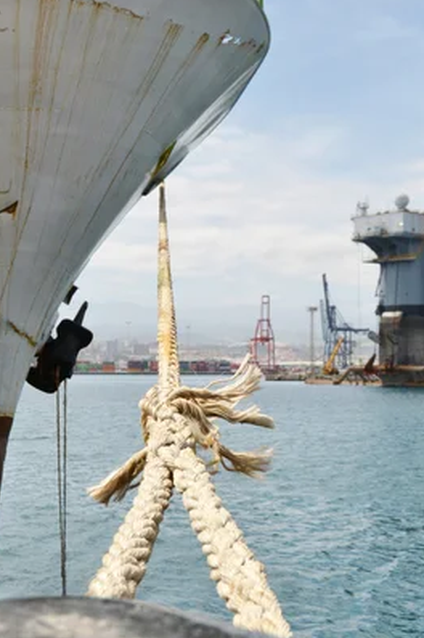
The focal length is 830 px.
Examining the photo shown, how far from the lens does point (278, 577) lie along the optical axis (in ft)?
47.1

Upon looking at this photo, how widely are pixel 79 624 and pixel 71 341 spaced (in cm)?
743

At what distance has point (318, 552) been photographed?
1674 centimetres

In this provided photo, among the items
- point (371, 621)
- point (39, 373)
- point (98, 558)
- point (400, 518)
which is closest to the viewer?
point (39, 373)

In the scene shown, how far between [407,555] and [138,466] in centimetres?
1073

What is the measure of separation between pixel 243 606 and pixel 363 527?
15.7 m

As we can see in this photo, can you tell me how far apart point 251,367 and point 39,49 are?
3773 mm

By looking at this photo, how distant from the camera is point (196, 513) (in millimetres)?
5784

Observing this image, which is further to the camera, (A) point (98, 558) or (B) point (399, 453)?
(B) point (399, 453)

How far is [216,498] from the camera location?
19.5ft

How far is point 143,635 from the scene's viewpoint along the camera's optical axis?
1644mm

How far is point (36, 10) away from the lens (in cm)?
659

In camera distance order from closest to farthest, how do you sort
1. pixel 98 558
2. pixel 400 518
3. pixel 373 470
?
1. pixel 98 558
2. pixel 400 518
3. pixel 373 470

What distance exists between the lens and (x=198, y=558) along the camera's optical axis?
1589 cm

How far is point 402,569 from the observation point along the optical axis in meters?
15.5

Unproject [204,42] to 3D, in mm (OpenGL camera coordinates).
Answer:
(-69, 2471, -7627)

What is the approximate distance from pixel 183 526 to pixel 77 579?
5.38 m

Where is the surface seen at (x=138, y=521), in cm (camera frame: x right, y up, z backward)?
(-50, -138, -560)

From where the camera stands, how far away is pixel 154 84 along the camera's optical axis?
293 inches

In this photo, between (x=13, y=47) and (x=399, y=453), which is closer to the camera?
(x=13, y=47)

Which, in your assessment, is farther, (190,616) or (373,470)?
(373,470)

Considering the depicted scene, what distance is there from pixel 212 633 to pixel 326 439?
44.1 metres

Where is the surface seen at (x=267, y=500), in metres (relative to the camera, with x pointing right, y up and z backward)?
(1.57, -5.14, -23.50)
